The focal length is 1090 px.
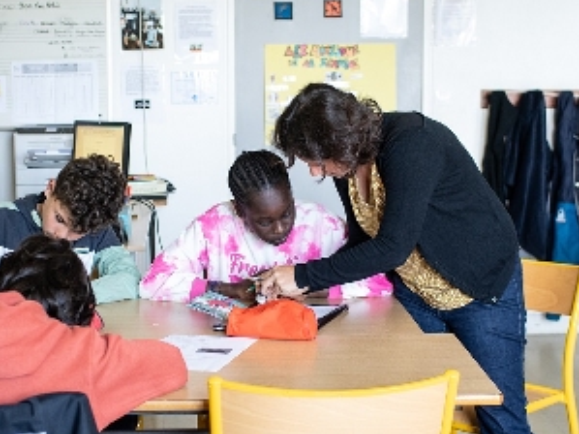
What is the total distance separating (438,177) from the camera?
2373 millimetres

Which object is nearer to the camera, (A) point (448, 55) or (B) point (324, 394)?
(B) point (324, 394)

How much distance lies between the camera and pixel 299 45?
5.15 metres

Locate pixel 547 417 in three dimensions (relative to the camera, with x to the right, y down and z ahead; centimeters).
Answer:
(93, 73, 401)

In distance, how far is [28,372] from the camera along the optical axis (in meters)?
1.69

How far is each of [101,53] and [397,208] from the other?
10.1 ft

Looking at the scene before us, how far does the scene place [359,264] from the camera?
7.86 ft

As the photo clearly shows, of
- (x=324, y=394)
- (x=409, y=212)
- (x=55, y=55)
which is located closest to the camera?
(x=324, y=394)

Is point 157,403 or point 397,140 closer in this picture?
point 157,403

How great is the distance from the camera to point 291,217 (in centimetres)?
269

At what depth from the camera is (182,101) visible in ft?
16.9

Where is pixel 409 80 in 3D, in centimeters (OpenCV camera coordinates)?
(57, -65, 523)

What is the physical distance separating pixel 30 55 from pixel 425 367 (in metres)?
3.47

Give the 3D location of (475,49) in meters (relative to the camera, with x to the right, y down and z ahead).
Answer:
(0.89, -0.80, 5.24)

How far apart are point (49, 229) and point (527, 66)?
3.20m

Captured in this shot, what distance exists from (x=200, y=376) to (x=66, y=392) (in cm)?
42

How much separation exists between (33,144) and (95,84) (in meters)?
0.43

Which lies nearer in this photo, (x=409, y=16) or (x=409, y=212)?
(x=409, y=212)

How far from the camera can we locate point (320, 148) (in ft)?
7.59

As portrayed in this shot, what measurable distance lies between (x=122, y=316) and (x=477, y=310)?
822 mm

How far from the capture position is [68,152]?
4917 millimetres

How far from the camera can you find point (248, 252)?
2.82 m

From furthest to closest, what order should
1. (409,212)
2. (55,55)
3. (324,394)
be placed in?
(55,55), (409,212), (324,394)
